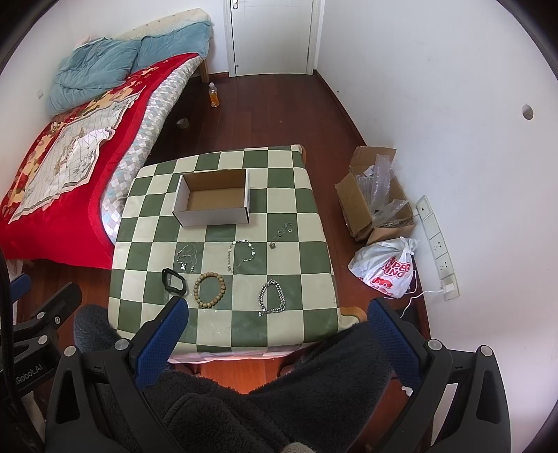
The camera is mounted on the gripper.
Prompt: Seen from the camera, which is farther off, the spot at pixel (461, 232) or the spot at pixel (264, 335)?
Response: the spot at pixel (461, 232)

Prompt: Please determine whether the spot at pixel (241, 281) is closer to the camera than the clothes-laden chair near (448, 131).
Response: can't see any clothes-laden chair

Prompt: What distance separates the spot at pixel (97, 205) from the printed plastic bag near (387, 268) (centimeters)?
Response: 102.2 centimetres

